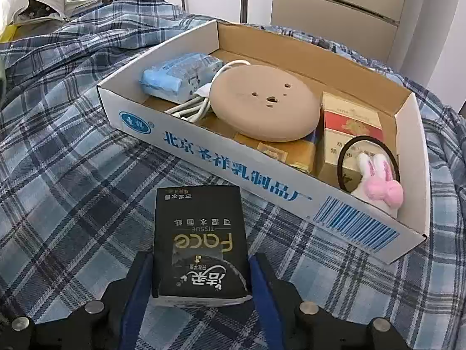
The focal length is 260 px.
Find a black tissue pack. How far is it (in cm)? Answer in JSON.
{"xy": [201, 243], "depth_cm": 12.3}
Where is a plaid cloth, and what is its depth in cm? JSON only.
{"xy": [65, 185], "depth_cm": 17.2}
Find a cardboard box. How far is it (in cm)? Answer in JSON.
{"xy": [287, 180], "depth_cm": 13.2}
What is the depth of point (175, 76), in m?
0.191
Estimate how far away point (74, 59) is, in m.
0.271
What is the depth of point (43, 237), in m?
0.148
